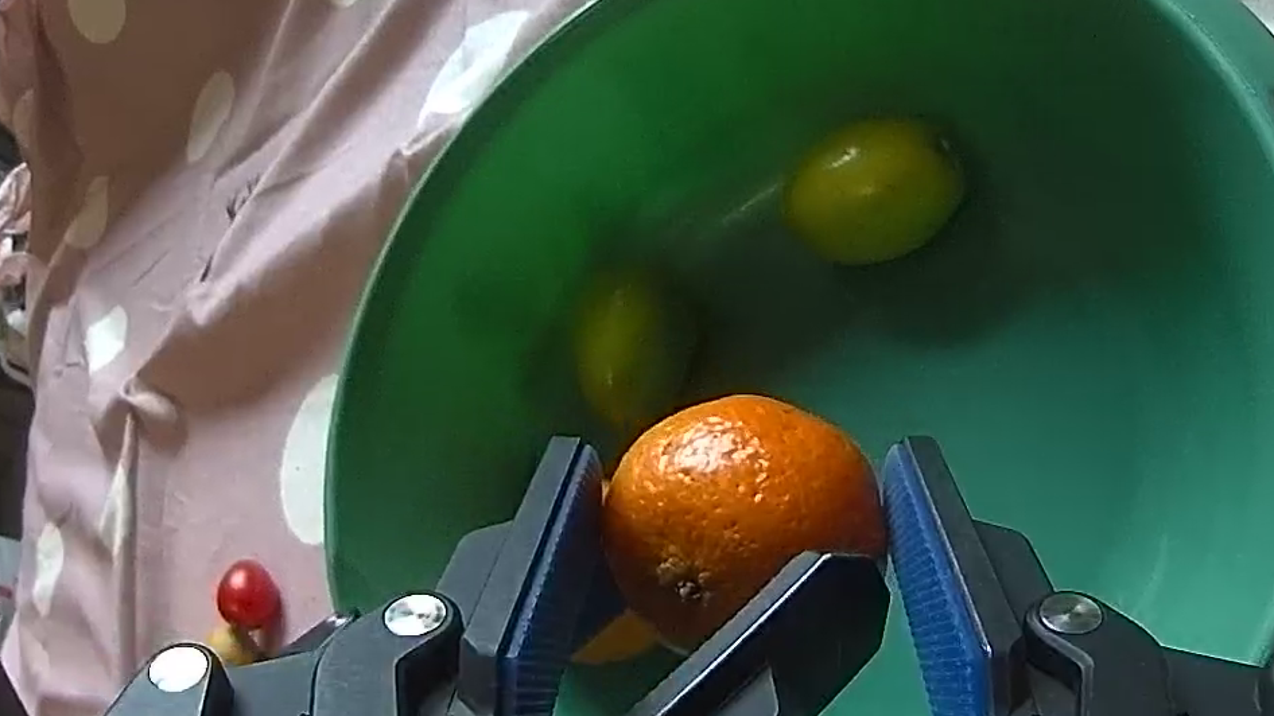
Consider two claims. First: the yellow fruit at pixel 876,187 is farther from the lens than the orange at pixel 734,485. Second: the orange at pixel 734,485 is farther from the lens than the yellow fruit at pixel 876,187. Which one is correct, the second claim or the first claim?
The first claim.

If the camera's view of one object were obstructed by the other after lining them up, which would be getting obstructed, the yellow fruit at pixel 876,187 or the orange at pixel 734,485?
The yellow fruit.

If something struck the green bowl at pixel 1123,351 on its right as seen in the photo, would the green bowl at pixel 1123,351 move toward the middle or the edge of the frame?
The middle.

